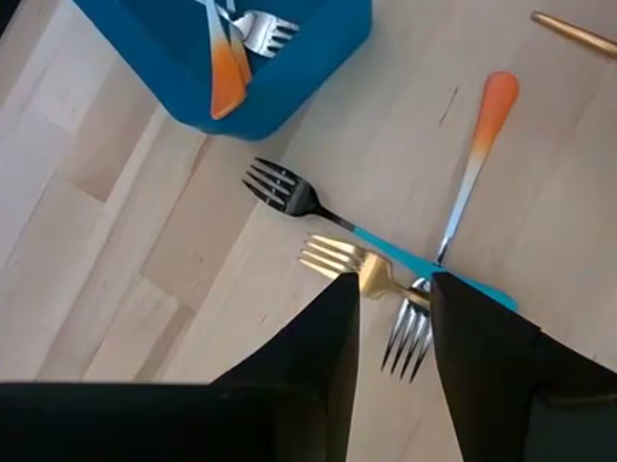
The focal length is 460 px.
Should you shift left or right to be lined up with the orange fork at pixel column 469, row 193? right
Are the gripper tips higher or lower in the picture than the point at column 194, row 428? Higher.
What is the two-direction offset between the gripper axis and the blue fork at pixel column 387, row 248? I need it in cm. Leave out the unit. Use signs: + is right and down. 1.0, 5.2
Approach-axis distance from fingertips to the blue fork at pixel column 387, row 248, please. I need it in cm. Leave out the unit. 13.7
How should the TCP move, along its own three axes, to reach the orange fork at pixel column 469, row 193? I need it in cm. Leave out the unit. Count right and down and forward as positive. 5.4, 2.2, 14.5
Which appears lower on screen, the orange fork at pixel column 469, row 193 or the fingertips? The fingertips.
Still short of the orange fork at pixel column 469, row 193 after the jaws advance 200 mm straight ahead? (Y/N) N.
